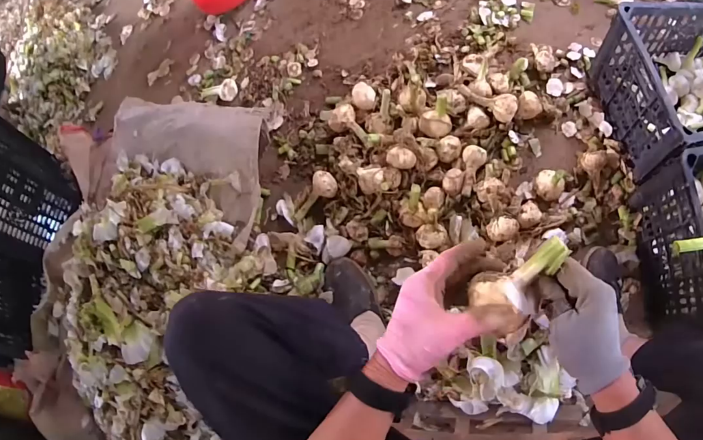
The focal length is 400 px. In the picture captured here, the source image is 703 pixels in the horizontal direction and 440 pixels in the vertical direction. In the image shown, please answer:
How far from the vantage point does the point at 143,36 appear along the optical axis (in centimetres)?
115.5

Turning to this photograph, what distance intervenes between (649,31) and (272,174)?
2.798ft

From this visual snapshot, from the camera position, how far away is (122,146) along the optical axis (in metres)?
0.957

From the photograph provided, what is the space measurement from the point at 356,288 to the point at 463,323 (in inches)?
16.60

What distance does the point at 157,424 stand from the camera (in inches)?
26.74

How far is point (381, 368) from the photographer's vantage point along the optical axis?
0.338 metres

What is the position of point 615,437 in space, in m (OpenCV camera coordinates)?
(0.212, 0.214, 0.268)

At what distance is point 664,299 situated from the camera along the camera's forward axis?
55.3 centimetres

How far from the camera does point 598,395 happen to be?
0.931 ft

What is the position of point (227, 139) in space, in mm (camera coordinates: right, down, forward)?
(-280, -160, 840)

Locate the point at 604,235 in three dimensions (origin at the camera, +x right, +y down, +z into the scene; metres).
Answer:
(0.474, 0.045, 0.655)

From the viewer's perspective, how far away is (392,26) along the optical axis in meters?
0.897

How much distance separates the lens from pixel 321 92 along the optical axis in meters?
0.897

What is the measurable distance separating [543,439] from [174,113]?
0.996 metres

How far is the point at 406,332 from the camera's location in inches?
13.16

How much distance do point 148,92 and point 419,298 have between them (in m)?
1.094
